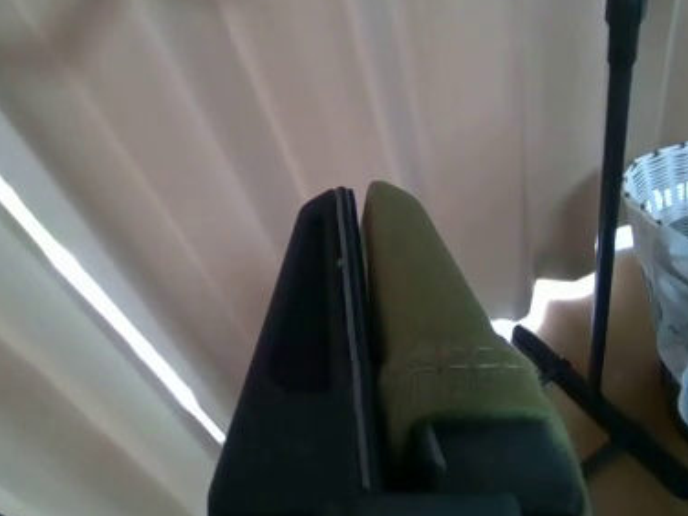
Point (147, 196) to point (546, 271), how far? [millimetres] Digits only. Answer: 840
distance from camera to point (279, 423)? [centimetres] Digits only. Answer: 7.7
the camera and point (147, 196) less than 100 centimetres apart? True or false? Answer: True.
